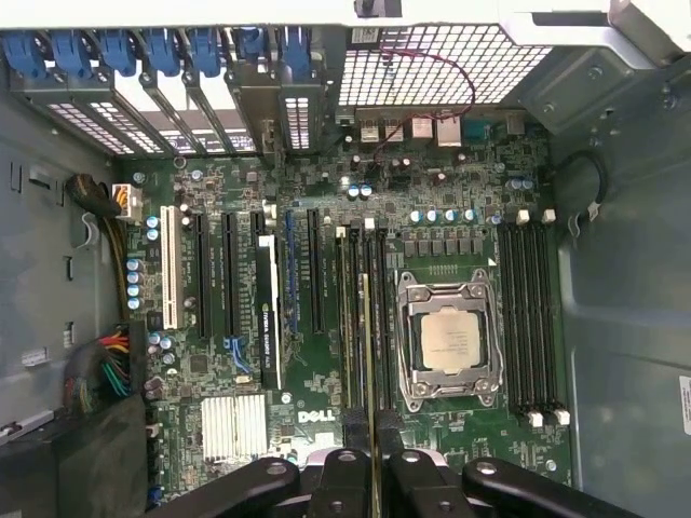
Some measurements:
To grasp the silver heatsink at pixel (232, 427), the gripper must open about 44 millimetres.
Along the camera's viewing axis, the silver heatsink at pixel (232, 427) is 295 millimetres out.
